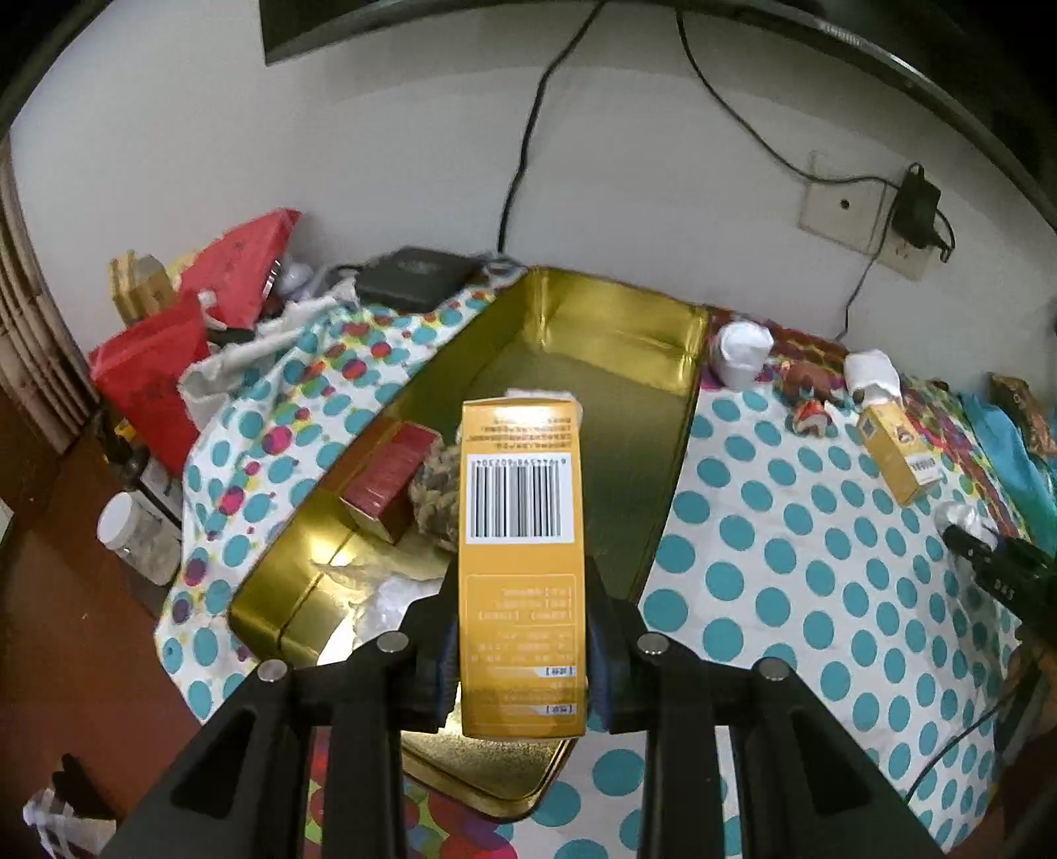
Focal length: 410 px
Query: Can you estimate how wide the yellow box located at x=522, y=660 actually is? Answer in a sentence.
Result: From the image, the width of the yellow box located at x=522, y=660 is estimated at 2.9 cm.
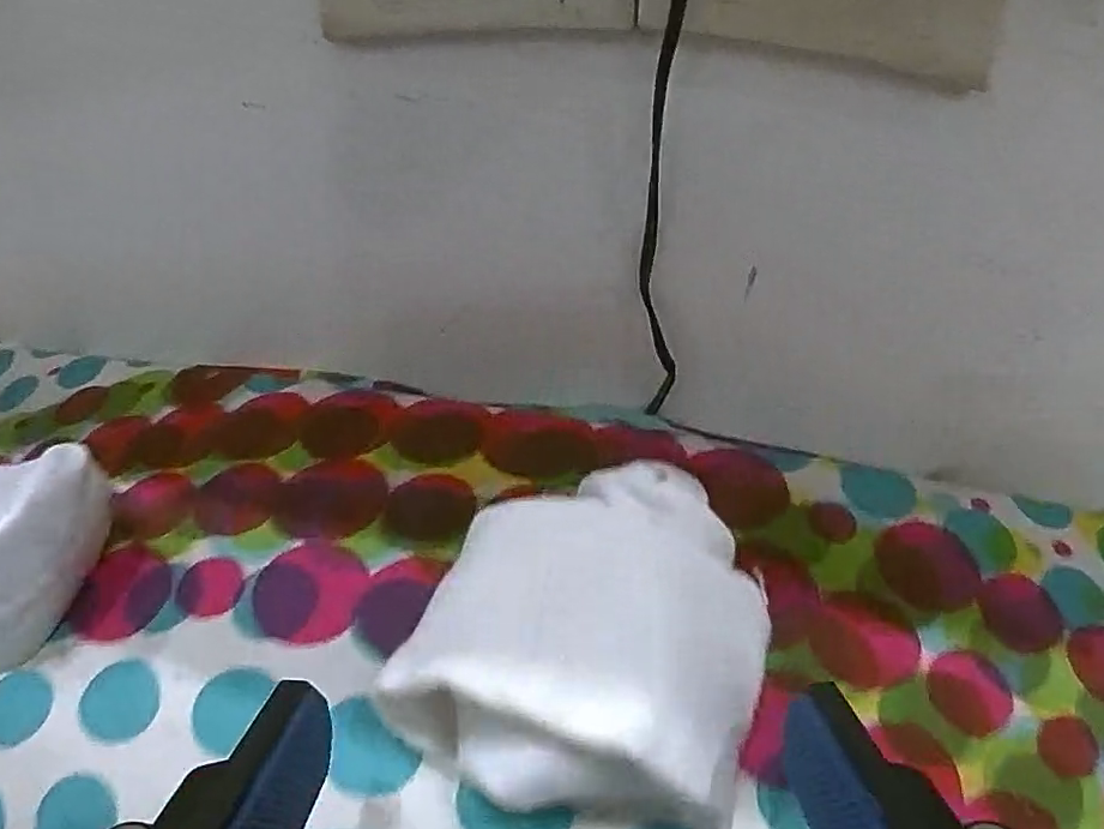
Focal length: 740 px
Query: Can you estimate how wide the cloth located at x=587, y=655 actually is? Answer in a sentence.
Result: From the image, the width of the cloth located at x=587, y=655 is estimated at 6.4 cm.
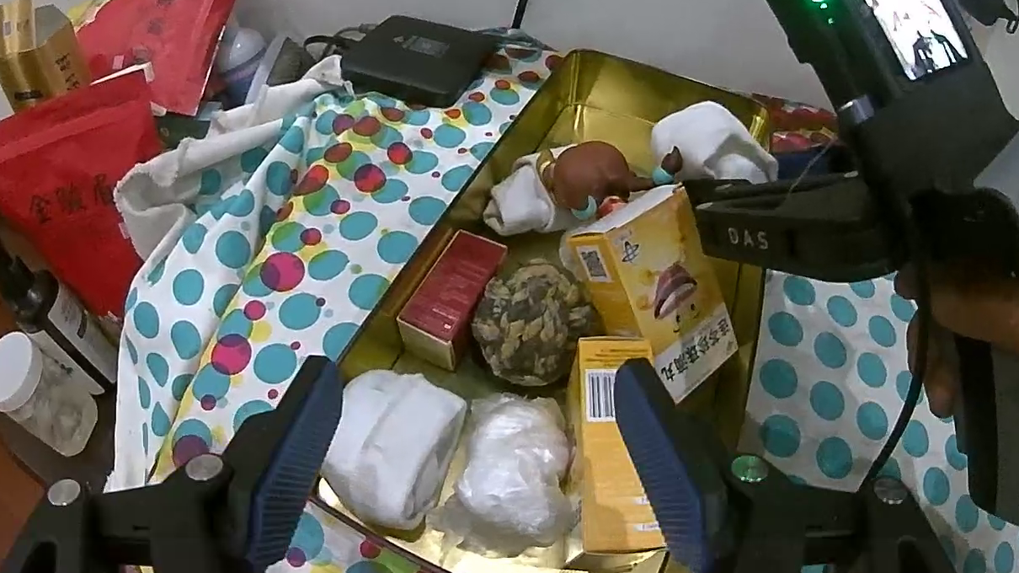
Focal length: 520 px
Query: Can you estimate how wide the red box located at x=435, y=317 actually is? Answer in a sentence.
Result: From the image, the width of the red box located at x=435, y=317 is estimated at 2.8 cm.
